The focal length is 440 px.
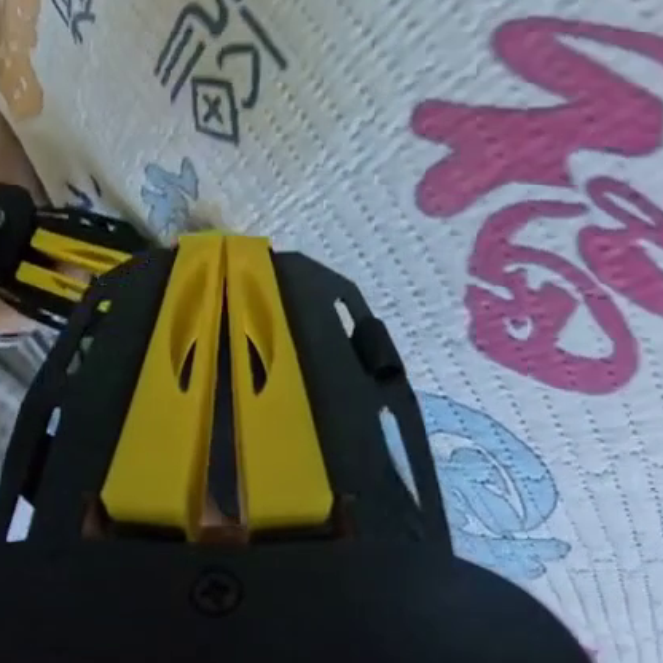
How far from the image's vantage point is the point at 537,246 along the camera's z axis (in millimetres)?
128

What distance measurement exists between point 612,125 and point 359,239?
0.313ft

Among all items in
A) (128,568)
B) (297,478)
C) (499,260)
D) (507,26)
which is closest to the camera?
(128,568)

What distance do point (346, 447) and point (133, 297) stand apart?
5.4 centimetres

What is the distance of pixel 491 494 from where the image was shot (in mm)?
192

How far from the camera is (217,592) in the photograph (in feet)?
0.170

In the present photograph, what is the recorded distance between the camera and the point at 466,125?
12.0cm

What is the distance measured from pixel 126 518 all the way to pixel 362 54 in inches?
5.42

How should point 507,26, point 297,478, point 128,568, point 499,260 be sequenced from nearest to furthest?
1. point 128,568
2. point 297,478
3. point 507,26
4. point 499,260

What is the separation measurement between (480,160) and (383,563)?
110 millimetres

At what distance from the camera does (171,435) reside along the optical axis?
69 mm

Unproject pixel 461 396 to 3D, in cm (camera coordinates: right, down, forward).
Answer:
(5.1, 2.6, 17.5)

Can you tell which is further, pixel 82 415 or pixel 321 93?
pixel 321 93

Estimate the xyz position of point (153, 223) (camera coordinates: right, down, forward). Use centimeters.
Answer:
(-10.5, -6.3, 24.7)

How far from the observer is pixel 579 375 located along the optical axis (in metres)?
0.140

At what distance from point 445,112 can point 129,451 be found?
0.393 ft

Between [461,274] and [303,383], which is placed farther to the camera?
[461,274]

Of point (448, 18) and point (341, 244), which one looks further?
point (341, 244)

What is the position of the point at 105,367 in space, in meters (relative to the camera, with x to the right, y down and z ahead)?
(-0.040, 0.008, 0.075)

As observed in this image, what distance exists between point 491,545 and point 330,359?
0.179 metres

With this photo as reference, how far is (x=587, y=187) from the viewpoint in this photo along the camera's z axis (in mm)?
110

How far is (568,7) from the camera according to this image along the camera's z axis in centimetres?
8.7

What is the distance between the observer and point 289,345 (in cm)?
8.7
